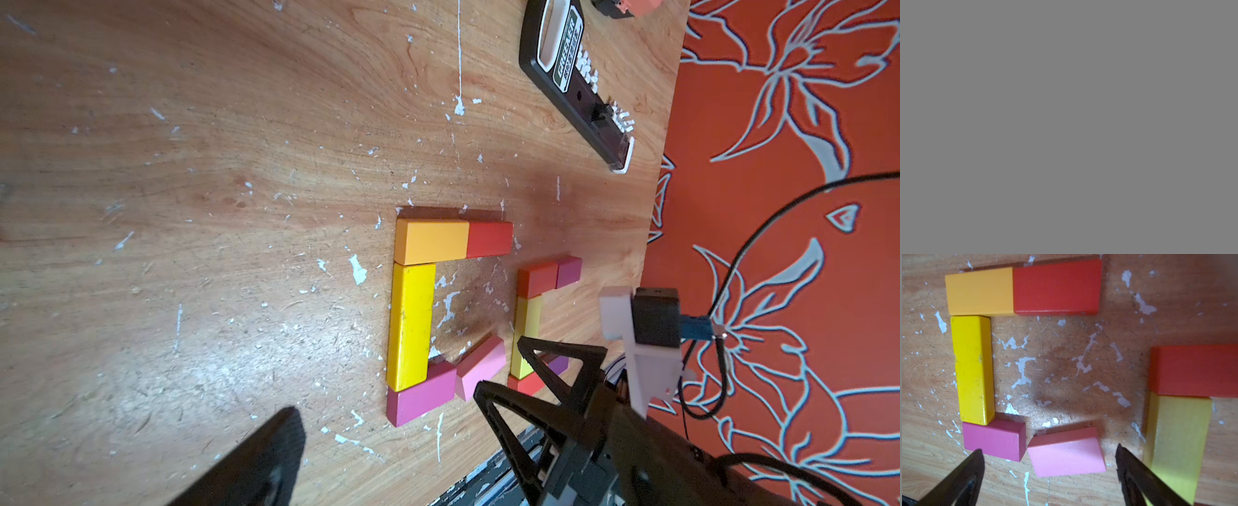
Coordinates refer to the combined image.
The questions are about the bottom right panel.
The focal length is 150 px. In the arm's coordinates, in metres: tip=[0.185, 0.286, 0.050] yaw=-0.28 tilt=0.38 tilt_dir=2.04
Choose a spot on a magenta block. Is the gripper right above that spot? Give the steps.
Magenta block: at (993, 439)
Where the gripper would land: (1062, 426)
Gap right in the image ≈ -0.061 m
Gap up in the image ≈ -0.015 m
Image right, in the arm's axes = (cos(yaw), sin(yaw)) = (cos(-0.28), sin(-0.28)) = (0.961, -0.276)
Image up, in the arm's axes = (-sin(yaw), cos(yaw)) = (0.276, 0.961)
Move = gap right × image right + gap up × image up = -0.061 × (0.961, -0.276) + (-0.015) × (0.276, 0.961) = (-0.063, 0.002) m
Target = tip + move = (0.185, 0.286) + (-0.063, 0.002) = (0.122, 0.288) m
Distance to move = √((-0.063)² + 0.002²) = 0.063 m
Lined up (within 0.02 m)? 0.063 ≥ 0.02, so no
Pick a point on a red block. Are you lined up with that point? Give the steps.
Red block: at (1057, 286)
Where the gripper would land: (1062, 426)
Gap right in the image ≈ -0.003 m
Gap up in the image ≈ 0.103 m
Image right, in the arm's axes = (cos(yaw), sin(yaw)) = (cos(-0.28), sin(-0.28)) = (0.961, -0.276)
Image up, in the arm's axes = (-sin(yaw), cos(yaw)) = (0.276, 0.961)
Move = gap right × image right + gap up × image up = -0.003 × (0.961, -0.276) + 0.103 × (0.276, 0.961) = (0.026, 0.100) m
Target = tip + move = (0.185, 0.286) + (0.026, 0.100) = (0.211, 0.386) m
Distance to move = √(0.026² + 0.100²) = 0.103 m
Lined up (within 0.02 m)? 0.103 ≥ 0.02, so no
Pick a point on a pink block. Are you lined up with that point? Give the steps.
Pink block: at (1066, 455)
Where the gripper would land: (1062, 426)
Gap right in the image ≈ 0.006 m
Gap up in the image ≈ -0.017 m
Image right, in the arm's axes = (cos(yaw), sin(yaw)) = (cos(-0.28), sin(-0.28)) = (0.961, -0.276)
Image up, in the arm's axes = (-sin(yaw), cos(yaw)) = (0.276, 0.961)
Move = gap right × image right + gap up × image up = 0.006 × (0.961, -0.276) + (-0.017) × (0.276, 0.961) = (0.001, -0.018) m
Target = tip + move = (0.185, 0.286) + (0.001, -0.018) = (0.186, 0.268) m
Distance to move = √(0.001² + (-0.018)²) = 0.018 m
Lined up (within 0.02 m)? 0.018 < 0.02, so yes
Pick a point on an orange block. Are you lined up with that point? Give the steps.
Orange block: at (979, 291)
Where the gripper would land: (1062, 426)
Gap right in the image ≈ -0.063 m
Gap up in the image ≈ 0.105 m
Image right, in the arm's axes = (cos(yaw), sin(yaw)) = (cos(-0.28), sin(-0.28)) = (0.961, -0.276)
Image up, in the arm's axes = (-sin(yaw), cos(yaw)) = (0.276, 0.961)
Move = gap right × image right + gap up × image up = -0.063 × (0.961, -0.276) + 0.105 × (0.276, 0.961) = (-0.032, 0.118) m
Target = tip + move = (0.185, 0.286) + (-0.032, 0.118) = (0.153, 0.404) m
Distance to move = √((-0.032)² + 0.118²) = 0.122 m
Lined up (within 0.02 m)? 0.122 ≥ 0.02, so no
